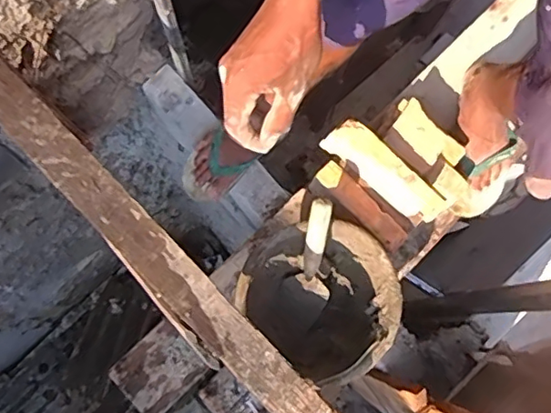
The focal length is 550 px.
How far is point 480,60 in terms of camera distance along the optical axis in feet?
3.670

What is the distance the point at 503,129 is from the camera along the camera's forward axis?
3.389ft

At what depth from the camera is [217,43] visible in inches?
44.11

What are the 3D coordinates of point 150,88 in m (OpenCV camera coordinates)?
(-0.256, -0.242, 1.127)

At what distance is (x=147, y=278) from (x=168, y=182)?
1187 mm

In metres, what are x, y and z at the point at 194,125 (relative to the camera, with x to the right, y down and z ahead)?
(-0.164, -0.165, 1.116)

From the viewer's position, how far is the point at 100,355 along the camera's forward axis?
216.9 cm

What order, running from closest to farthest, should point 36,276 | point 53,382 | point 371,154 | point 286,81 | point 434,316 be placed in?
point 286,81 → point 371,154 → point 434,316 → point 36,276 → point 53,382

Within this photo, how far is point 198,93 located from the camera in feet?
3.708

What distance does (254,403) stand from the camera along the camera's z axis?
3.112 ft

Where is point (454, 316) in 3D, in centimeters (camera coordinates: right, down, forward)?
(36.6, 22.4, 113.7)

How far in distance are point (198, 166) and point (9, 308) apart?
1.012 metres

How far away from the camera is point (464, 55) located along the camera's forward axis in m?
1.112

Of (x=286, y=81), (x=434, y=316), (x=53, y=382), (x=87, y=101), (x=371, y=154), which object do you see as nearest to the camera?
(x=286, y=81)

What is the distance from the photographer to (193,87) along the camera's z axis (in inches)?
44.13

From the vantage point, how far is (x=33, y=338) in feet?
7.116

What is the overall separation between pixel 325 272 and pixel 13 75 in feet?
1.813

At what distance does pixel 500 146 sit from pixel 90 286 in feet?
5.795

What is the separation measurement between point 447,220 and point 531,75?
0.377m

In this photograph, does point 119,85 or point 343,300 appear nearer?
point 343,300

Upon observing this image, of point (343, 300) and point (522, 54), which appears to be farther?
point (522, 54)

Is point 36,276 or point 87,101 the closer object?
point 87,101

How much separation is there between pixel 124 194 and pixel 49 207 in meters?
0.724
